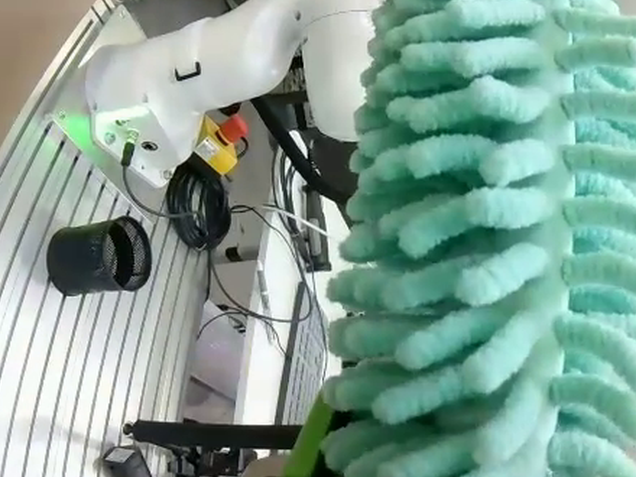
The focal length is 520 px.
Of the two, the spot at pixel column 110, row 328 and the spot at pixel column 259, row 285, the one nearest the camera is the spot at pixel column 110, row 328.
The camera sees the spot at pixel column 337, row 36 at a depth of 51.9 centimetres.
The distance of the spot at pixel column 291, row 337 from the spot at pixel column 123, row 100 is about 49.8 centimetres.
